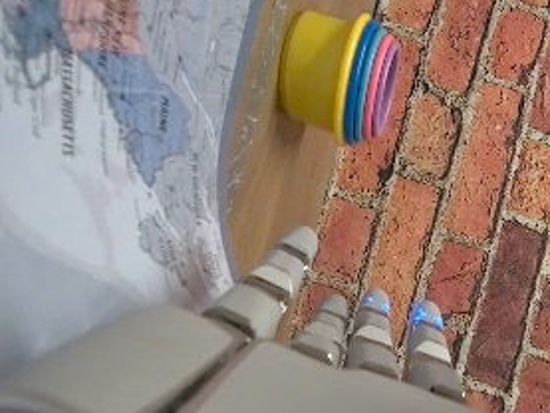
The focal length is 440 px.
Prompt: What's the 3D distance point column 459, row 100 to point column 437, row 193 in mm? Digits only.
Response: 110

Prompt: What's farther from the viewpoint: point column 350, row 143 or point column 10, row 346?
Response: point column 350, row 143

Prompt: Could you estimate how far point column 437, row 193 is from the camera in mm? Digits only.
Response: 501

